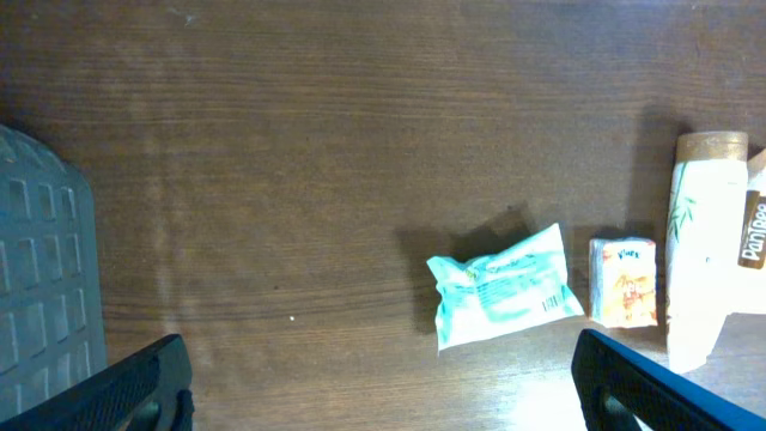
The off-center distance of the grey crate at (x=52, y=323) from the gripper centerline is 19.9 centimetres left.
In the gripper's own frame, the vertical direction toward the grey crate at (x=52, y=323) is down.
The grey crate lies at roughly 23.1 centimetres from the camera.
